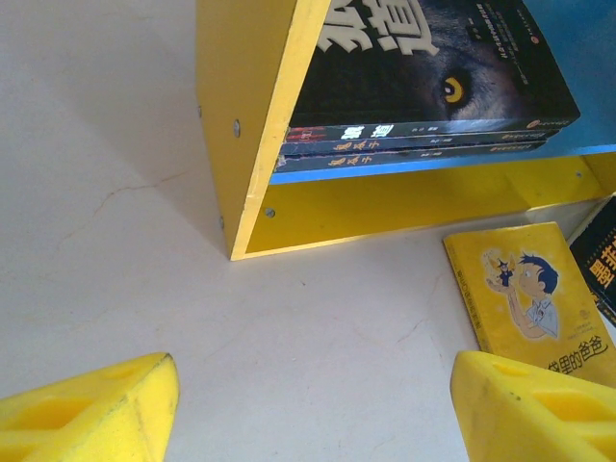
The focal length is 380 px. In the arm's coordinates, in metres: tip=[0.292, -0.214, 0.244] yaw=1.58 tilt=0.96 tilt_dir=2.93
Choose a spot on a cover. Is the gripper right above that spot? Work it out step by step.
Cover: at (402, 67)
Spot straight below the gripper: (228, 408)
Gap right in the picture ≈ 0.068 m
Gap up in the picture ≈ 0.172 m
Picture right, in the arm's axes = (cos(yaw), sin(yaw)) = (cos(1.58), sin(1.58)) = (-0.009, 1.000)
Picture up, in the arm's axes = (-sin(yaw), cos(yaw)) = (-1.000, -0.009)
Move = gap right × picture right + gap up × picture up = 0.068 × (-0.009, 1.000) + 0.172 × (-1.000, -0.009) = (-0.173, 0.066) m
Target = tip + move = (0.292, -0.214) + (-0.173, 0.066) = (0.119, -0.148) m
Length of the move = √((-0.173)² + 0.066²) = 0.185 m
Lined up (within 0.02 m)? 0.185 ≥ 0.02, so no
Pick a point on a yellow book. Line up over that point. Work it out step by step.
Yellow book: at (533, 313)
Spot straight below the gripper: (228, 408)
Gap right in the picture ≈ 0.297 m
Gap up in the picture ≈ 0.086 m
Picture right, in the arm's axes = (cos(yaw), sin(yaw)) = (cos(1.58), sin(1.58)) = (-0.009, 1.000)
Picture up, in the arm's axes = (-sin(yaw), cos(yaw)) = (-1.000, -0.009)
Move = gap right × picture right + gap up × picture up = 0.297 × (-0.009, 1.000) + 0.086 × (-1.000, -0.009) = (-0.089, 0.296) m
Target = tip + move = (0.292, -0.214) + (-0.089, 0.296) = (0.203, 0.082) m
Length of the move = √((-0.089)² + 0.296²) = 0.309 m
Already lined up (within 0.02 m)? 0.309 ≥ 0.02, so no
